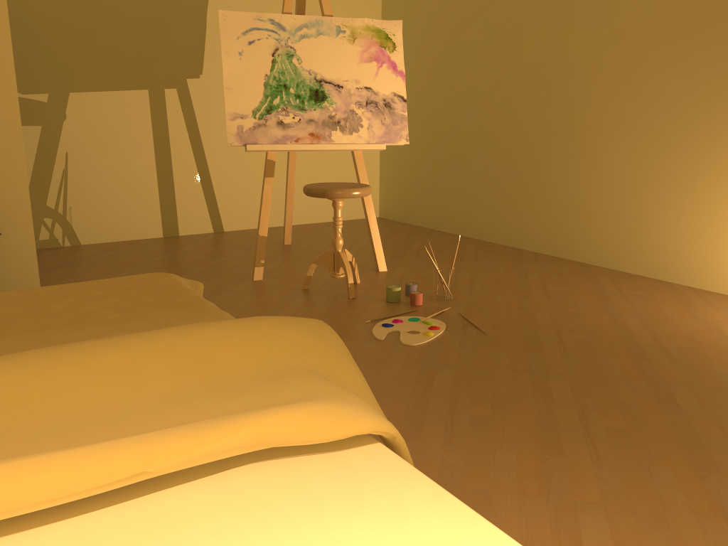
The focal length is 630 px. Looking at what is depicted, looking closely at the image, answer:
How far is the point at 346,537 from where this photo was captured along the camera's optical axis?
75 centimetres

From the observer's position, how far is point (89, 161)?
4399mm

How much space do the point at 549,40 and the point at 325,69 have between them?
152 centimetres

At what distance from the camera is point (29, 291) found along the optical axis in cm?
167

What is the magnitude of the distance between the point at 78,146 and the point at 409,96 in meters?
2.59

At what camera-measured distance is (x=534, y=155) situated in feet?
13.9

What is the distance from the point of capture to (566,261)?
4.03m

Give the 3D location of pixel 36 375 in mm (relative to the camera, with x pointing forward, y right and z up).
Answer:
(996, -517, -162)

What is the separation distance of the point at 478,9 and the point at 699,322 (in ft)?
9.07

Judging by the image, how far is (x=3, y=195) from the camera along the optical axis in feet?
9.62

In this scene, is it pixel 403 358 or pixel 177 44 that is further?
pixel 177 44

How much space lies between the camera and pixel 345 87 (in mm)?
3581

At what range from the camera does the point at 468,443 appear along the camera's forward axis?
1.75m

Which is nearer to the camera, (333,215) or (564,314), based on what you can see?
(564,314)

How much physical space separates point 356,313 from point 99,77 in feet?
8.96

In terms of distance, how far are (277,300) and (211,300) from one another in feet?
1.07

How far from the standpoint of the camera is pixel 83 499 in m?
0.83

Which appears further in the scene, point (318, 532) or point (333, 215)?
point (333, 215)

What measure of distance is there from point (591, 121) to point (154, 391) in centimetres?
347

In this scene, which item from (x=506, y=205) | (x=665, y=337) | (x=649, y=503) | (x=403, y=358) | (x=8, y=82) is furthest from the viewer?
(x=506, y=205)

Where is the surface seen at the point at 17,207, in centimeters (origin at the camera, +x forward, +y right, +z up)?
(297, -163, 31)

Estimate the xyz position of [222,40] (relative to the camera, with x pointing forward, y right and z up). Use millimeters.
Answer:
(3364, -753, 1242)

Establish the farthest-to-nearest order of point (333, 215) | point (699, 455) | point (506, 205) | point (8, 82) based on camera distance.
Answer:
point (333, 215)
point (506, 205)
point (8, 82)
point (699, 455)
